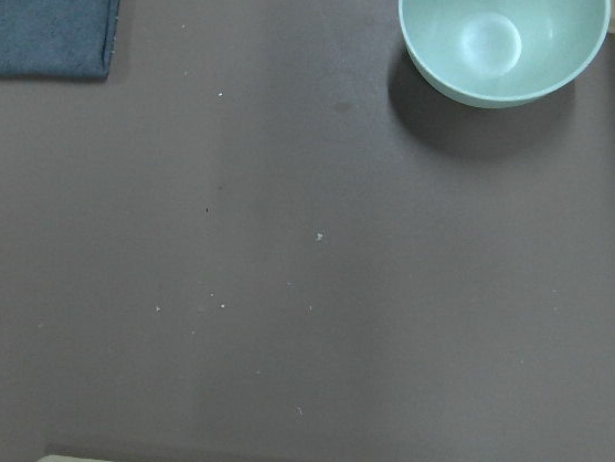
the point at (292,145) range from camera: 15.5 in
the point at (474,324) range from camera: 14.1 in
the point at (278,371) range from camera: 14.6 in
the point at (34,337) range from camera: 15.8 in
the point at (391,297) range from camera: 14.5 in
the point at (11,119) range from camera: 16.9 in
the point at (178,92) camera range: 16.3 in
